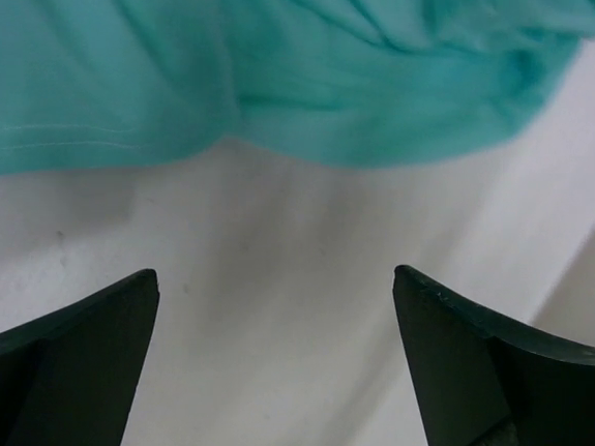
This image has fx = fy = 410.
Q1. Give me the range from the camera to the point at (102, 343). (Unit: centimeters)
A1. 10.5 cm.

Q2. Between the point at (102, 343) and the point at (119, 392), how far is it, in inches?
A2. 0.8 in.

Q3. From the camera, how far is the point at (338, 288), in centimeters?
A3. 26.8 cm.

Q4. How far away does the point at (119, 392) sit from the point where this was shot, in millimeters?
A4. 114 mm.

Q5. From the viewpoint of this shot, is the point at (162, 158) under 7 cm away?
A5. No.

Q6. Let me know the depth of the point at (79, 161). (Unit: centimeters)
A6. 14.9 cm.

